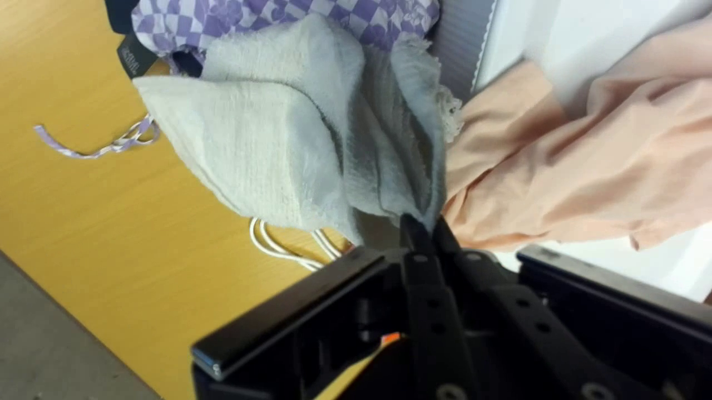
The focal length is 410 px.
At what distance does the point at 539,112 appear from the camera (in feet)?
0.94

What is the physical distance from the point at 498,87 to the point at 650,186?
0.404 ft

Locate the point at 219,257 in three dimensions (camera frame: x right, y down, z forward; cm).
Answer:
(-17.8, 7.6, 53.8)

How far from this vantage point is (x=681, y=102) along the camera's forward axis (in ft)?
0.83

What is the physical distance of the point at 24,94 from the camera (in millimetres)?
435

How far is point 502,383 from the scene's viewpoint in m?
0.08

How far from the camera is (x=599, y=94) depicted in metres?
0.28

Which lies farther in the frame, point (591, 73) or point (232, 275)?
point (232, 275)

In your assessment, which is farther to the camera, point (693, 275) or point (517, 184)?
point (693, 275)

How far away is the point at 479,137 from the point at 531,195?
0.177ft

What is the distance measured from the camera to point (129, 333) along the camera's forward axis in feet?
1.96

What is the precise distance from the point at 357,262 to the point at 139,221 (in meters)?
0.47

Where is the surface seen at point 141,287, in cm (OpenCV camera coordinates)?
(-29.3, 12.0, 55.8)

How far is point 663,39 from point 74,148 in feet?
1.83

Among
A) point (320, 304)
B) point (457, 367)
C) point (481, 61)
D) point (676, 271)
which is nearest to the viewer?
point (457, 367)

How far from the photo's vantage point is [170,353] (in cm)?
61.9

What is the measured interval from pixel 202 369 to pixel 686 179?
31.8 centimetres

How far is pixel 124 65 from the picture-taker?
421 mm

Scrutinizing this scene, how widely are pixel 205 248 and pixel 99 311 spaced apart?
198 millimetres

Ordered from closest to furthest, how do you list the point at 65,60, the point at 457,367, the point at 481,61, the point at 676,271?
the point at 457,367
the point at 481,61
the point at 676,271
the point at 65,60

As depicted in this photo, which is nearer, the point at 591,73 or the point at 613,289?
the point at 613,289

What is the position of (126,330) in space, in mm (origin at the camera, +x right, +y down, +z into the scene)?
(-333, 191, 595)

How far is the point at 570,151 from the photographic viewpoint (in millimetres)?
271
